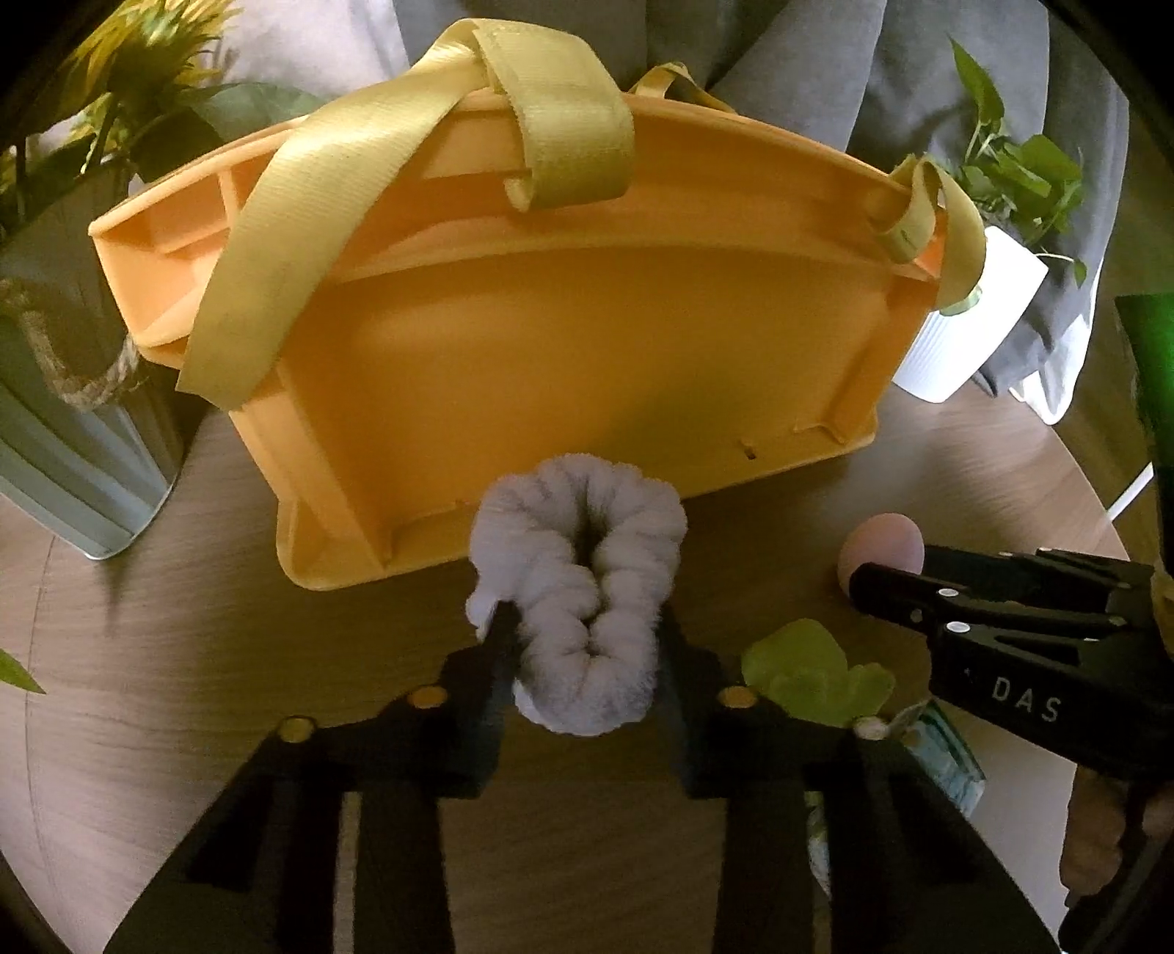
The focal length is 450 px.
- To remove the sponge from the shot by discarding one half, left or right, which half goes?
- right
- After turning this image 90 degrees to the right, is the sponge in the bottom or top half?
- bottom
